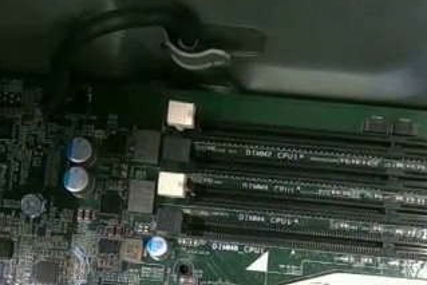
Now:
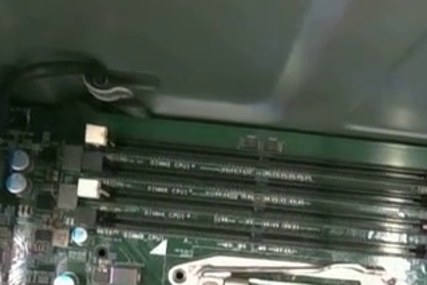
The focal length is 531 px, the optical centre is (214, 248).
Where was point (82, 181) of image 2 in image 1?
[163, 174]
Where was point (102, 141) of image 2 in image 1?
[189, 122]
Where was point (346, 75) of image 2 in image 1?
out of view
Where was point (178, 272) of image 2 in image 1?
out of view
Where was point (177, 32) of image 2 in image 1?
out of view
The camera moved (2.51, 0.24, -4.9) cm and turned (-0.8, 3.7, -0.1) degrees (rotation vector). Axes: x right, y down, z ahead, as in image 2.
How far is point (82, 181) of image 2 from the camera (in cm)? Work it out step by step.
Same point in image 1: (163, 174)
Lens distortion: small
Corrected for the turn = (163, 174) rotated by (0.8, -3.7, 0.1) degrees = (128, 166)
Parallax in x = 128 − 82 = 46 px
Pixels from centre = 128 − 214 = -86 px
Depth = (focal length × move right − pixels from centre × move ahead) / parallax = (531 × 2.51 − (-86) × (-4.9)) / 46 = (1332.81 − 421.4) / 46 = 911.41 / 46 = 19.8 cm
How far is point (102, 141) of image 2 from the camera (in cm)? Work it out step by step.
Same point in image 1: (189, 122)
Lens distortion: small
Corrected for the turn = (189, 122) rotated by (0.8, -3.7, 0.1) degrees = (155, 113)
Parallax in x = 155 − 102 = 53 px
Pixels from centre = 155 − 214 = -59 px
Depth = (focal length × move right − pixels from centre × move ahead) / parallax = (531 × 2.51 − (-59) × (-4.9)) / 53 = (1332.81 − 289.1) / 53 = 1043.71 / 53 = 19.7 cm
